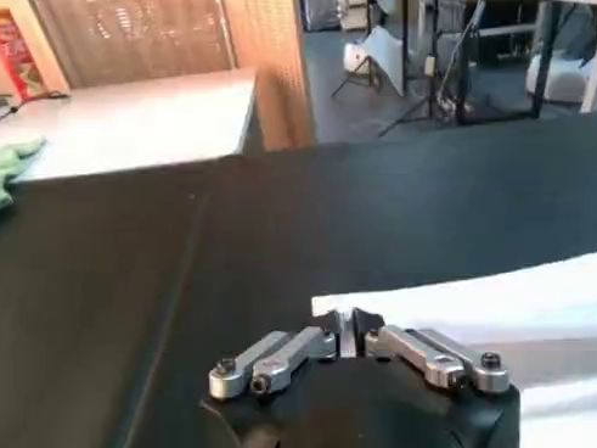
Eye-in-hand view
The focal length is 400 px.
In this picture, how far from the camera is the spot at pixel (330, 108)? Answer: Depth: 326.2 centimeters.
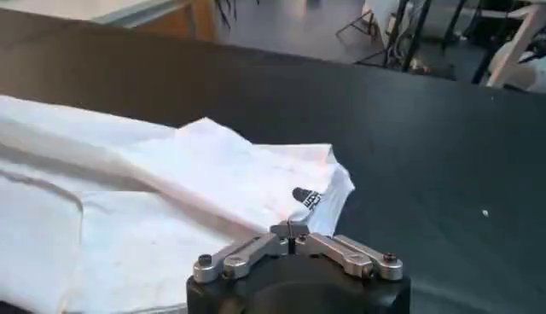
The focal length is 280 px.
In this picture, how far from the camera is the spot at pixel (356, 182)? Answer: Depth: 31.1 centimeters.
